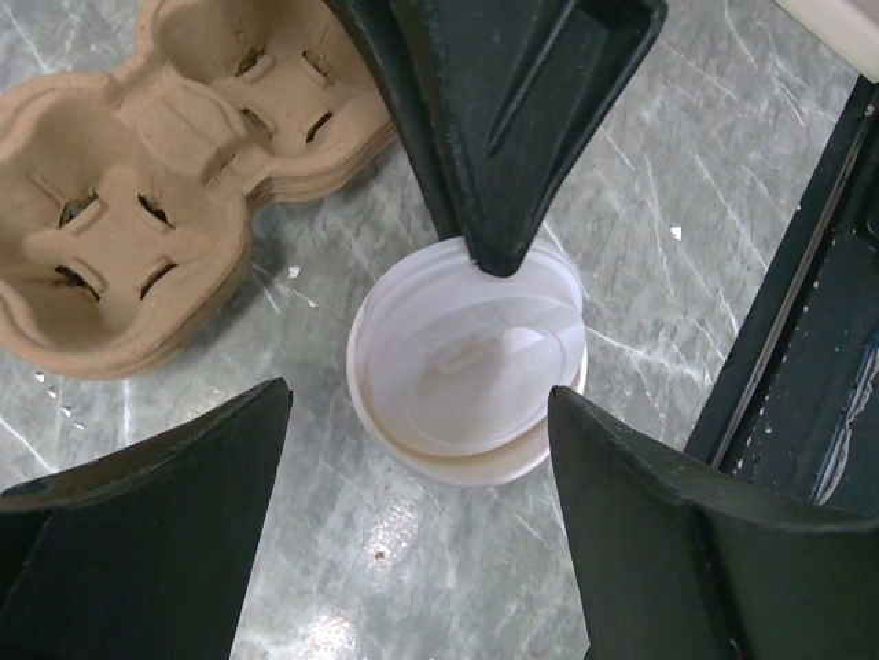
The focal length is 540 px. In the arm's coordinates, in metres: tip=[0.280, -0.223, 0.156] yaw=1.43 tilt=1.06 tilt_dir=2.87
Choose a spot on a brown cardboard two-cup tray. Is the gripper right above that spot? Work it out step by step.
Brown cardboard two-cup tray: pixel (153, 180)
Spot straight below the gripper: (402, 400)
Error right in the picture ≈ -0.100 m
Error up in the picture ≈ 0.093 m
Picture right, in the arm's axes = (cos(yaw), sin(yaw)) = (cos(1.43), sin(1.43)) = (0.140, 0.990)
Picture up, in the arm's axes = (-sin(yaw), cos(yaw)) = (-0.990, 0.140)
Move = error right · picture right + error up · picture up = -0.100 · (0.140, 0.990) + 0.093 · (-0.990, 0.140) = (-0.106, -0.086) m
New position = tip + move = (0.280, -0.223) + (-0.106, -0.086) = (0.174, -0.309) m
Distance to move = √((-0.106)² + (-0.086)²) = 0.136 m
Lined up (within 0.02 m)? 0.136 ≥ 0.02, so no
